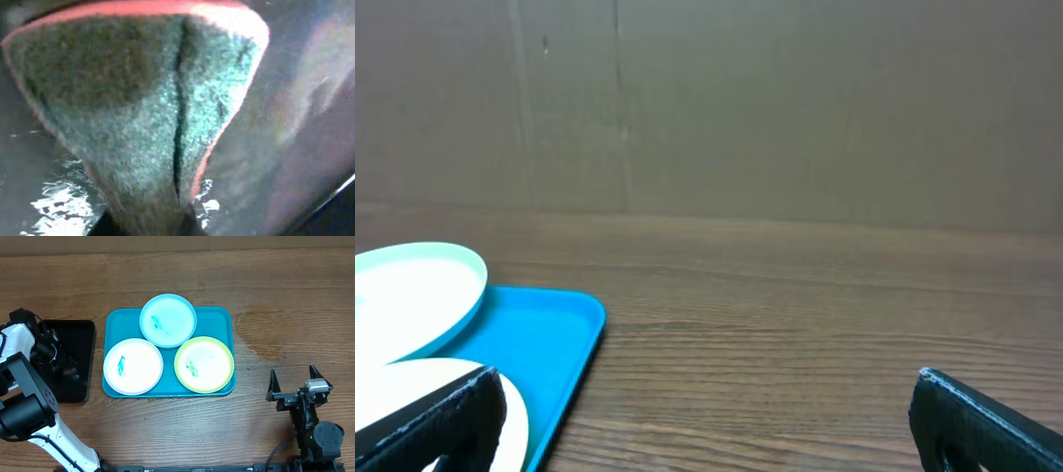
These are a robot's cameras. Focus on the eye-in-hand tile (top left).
Q1. Side offset from my fingertips to the green scouring sponge at (131,97) in centimeters?
A1. left 0.3

